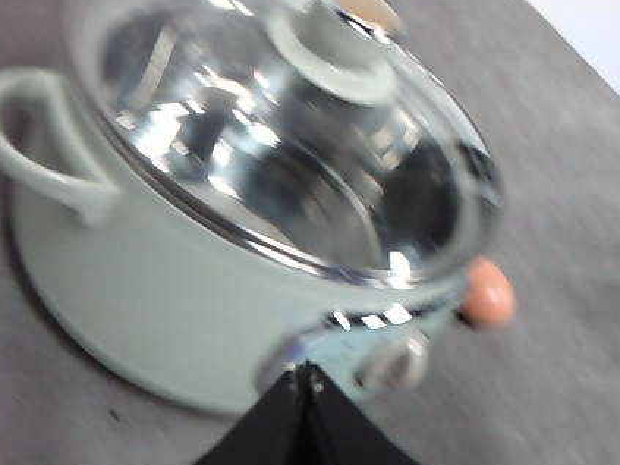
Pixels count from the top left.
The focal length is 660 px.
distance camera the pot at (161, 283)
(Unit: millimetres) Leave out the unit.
274
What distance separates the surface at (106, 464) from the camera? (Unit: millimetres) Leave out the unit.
311
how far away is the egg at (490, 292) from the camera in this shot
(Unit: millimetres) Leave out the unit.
500
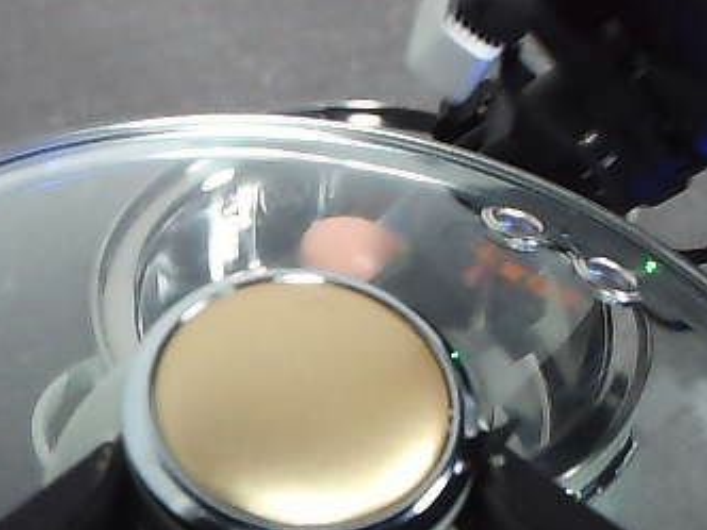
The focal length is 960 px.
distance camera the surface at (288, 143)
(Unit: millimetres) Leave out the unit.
213
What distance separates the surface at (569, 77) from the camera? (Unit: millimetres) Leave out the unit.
318
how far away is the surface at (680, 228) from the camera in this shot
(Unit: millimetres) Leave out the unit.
656
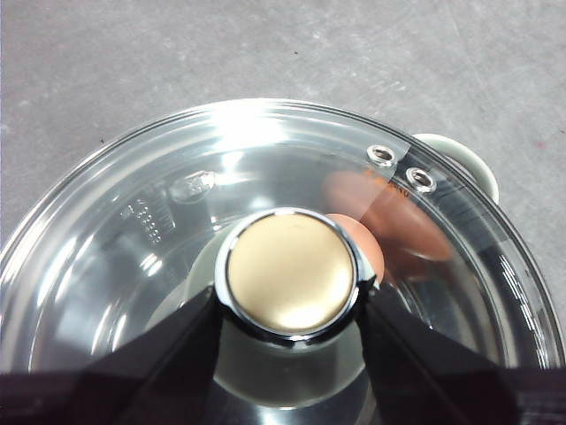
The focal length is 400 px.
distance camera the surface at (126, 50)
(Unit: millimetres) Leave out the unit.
431
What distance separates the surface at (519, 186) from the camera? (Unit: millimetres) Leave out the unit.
395
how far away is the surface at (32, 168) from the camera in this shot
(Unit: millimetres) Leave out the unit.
356
